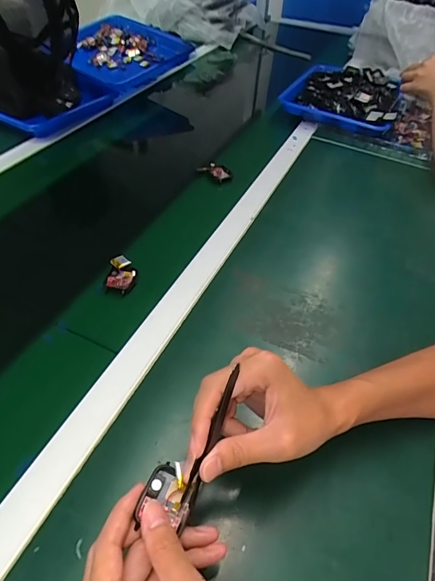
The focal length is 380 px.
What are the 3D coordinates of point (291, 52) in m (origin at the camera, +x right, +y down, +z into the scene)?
(0.234, -0.754, 1.206)

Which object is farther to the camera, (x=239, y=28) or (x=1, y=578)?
(x=239, y=28)

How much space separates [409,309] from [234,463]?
1.159ft

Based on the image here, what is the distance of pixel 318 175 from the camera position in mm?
721

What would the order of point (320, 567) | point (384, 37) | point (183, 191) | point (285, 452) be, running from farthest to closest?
point (384, 37) → point (183, 191) → point (320, 567) → point (285, 452)

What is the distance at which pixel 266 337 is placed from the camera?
0.453m

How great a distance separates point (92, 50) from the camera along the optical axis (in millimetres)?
955

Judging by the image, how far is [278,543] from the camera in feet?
1.027

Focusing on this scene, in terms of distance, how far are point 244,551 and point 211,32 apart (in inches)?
51.48

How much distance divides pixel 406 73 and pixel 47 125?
2.468 feet

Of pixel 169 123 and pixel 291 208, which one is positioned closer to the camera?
pixel 291 208

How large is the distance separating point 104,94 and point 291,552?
918 millimetres

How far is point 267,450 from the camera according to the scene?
0.269 metres

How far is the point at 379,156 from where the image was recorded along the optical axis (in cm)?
78.5

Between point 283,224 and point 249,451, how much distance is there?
394mm

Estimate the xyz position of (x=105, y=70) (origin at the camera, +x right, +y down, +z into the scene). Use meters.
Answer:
(-0.270, -0.527, 0.912)

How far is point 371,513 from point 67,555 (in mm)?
256

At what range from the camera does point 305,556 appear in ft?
1.010

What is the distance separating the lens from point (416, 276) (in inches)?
21.35

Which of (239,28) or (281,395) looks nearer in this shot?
(281,395)

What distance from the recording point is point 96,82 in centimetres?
84.8

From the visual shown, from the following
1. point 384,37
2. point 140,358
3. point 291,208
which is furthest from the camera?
point 384,37

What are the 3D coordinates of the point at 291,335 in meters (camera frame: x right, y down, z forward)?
(0.089, 0.054, 0.457)
